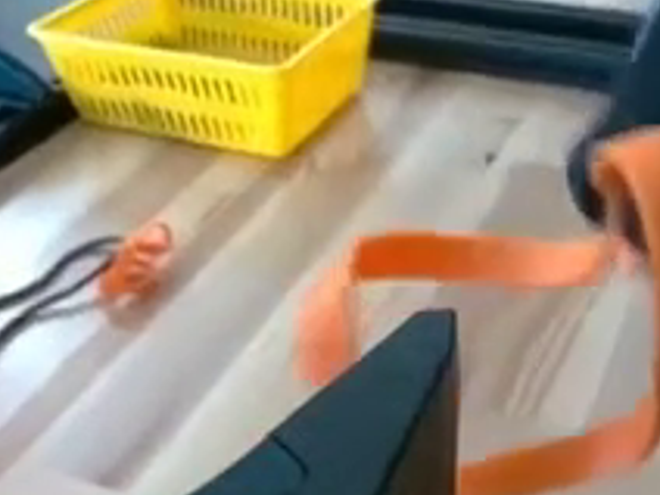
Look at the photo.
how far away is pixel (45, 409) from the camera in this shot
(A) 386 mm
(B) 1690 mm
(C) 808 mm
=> A
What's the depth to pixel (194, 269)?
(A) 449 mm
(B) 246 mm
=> A
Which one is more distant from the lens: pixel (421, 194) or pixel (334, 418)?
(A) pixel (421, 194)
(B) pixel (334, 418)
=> A
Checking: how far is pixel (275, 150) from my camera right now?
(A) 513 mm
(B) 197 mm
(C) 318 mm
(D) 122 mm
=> A
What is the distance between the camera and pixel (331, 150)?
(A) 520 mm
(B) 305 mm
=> A
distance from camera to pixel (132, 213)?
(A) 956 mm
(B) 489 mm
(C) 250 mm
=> B
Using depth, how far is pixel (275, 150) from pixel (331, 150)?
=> 29 mm.
